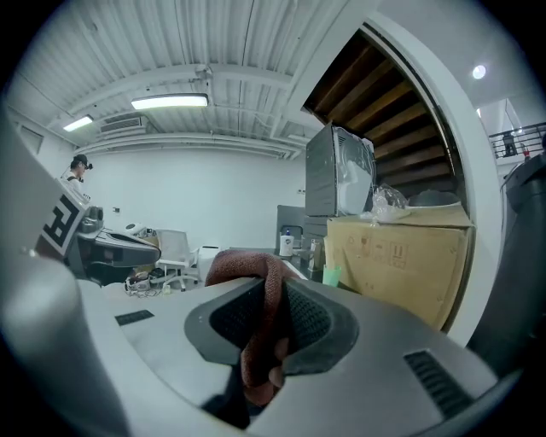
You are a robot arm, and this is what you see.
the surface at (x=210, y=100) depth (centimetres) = 131.8
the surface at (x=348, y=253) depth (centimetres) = 44.8
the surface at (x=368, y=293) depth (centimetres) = 34.5
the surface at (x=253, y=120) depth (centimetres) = 208.3
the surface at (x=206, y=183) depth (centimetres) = 238.7
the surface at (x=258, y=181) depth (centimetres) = 266.8
